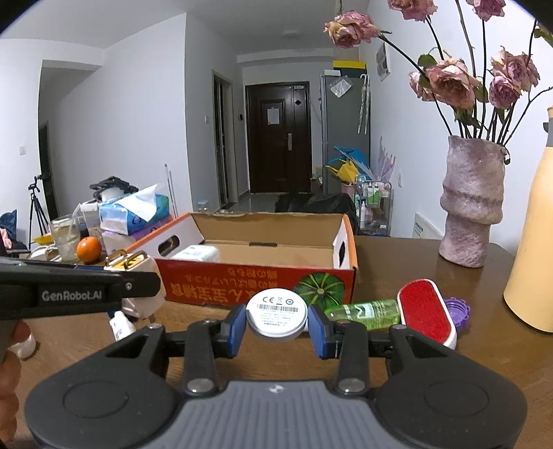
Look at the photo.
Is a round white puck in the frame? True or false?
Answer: true
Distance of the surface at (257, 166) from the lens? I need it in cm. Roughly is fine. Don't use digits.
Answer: four hundred sixty-three centimetres
